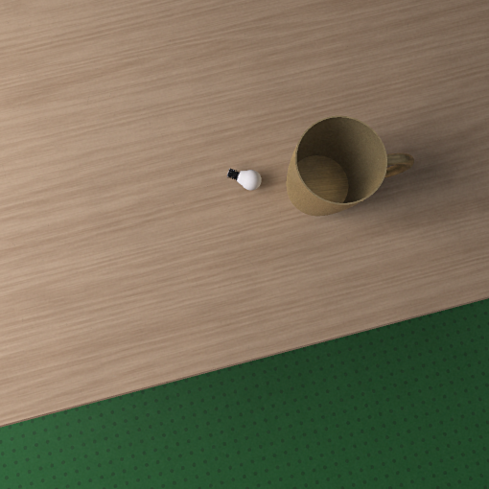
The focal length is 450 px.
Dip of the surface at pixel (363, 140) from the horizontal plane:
88 degrees
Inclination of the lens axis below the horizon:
83 degrees
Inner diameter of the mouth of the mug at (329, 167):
7.6 centimeters
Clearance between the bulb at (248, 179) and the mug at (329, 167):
2.6 centimeters
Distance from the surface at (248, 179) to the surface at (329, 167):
8.9 centimeters
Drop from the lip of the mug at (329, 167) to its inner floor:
9.2 centimeters
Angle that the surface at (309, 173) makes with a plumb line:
90 degrees
